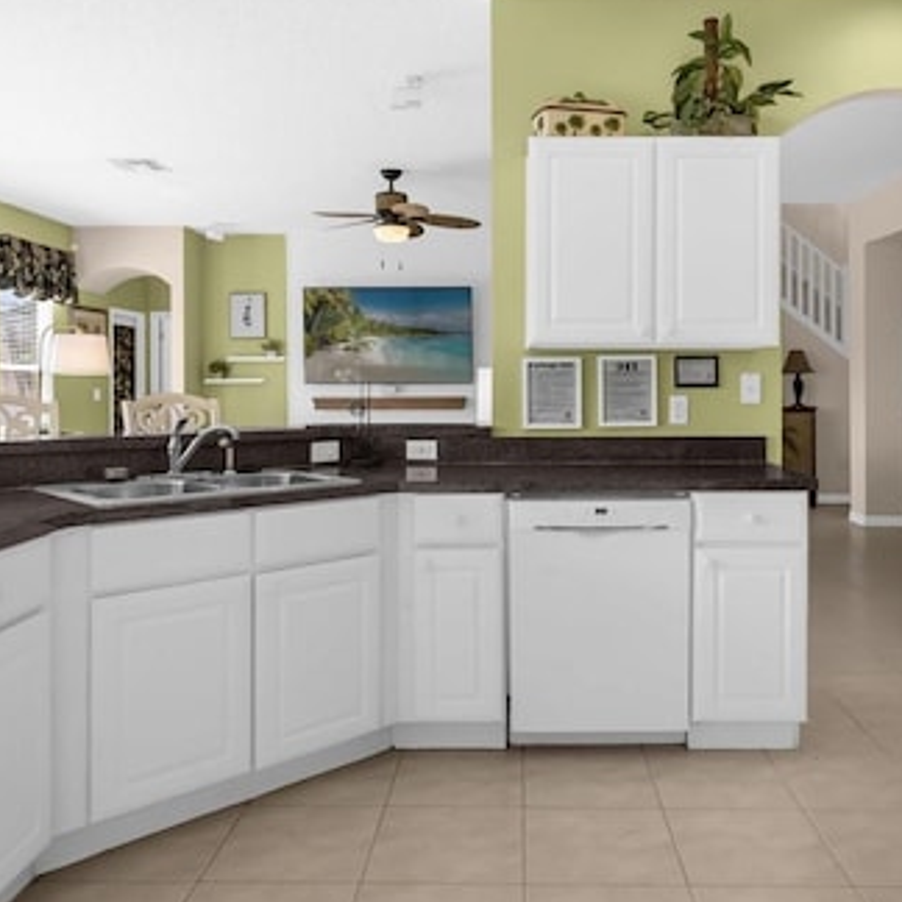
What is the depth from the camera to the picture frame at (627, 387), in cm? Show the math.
Edges: (627, 354), (627, 428)
True span across the view: about 28.5 cm
Apparent span = 428 - 354 = 74 px
Focal length: about 920 px
Distance from the camera = focal length * true span / apparent span = 920 * 28.5 / 74 = 354.3 cm
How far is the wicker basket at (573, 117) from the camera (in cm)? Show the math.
Edges: (532, 116), (626, 116)
True span across the view: about 33.5 cm
Apparent span = 626 - 532 = 94 px
Distance from the camera = focal length * true span / apparent span = 920 * 33.5 / 94 = 327.9 cm
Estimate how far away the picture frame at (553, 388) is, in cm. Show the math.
Edges: (553, 356), (553, 429)
True span across the view: about 28.3 cm
Apparent span = 429 - 356 = 73 px
Distance from the camera = focal length * true span / apparent span = 920 * 28.3 / 73 = 356.7 cm
